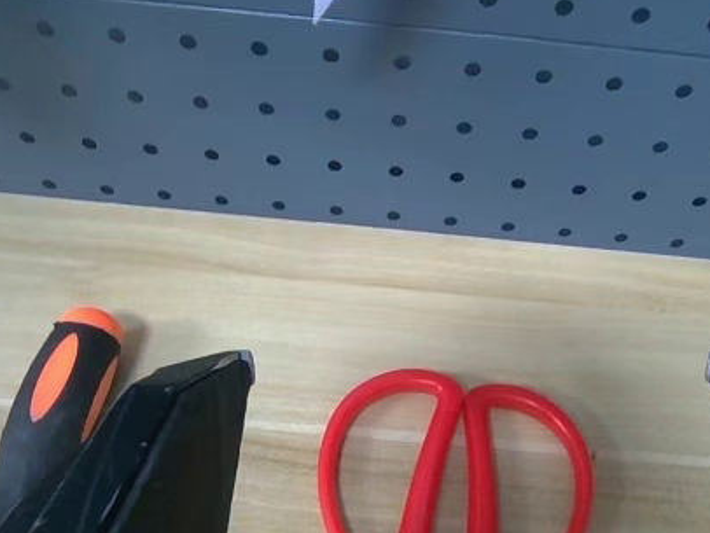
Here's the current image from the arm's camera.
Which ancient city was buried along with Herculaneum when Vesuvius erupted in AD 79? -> Pompeii
So how far away from us is point (63, 77) in this picture? -> 262 millimetres
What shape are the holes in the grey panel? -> Round
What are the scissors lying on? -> The scissors are lying on a light wood-grain surface.
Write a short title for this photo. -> Tools by a Pegboard
Can you tell how far the orange-handled screwdriver located at (46, 422) is from the camera? -> 214 millimetres
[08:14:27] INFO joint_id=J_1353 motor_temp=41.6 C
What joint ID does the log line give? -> J_1353
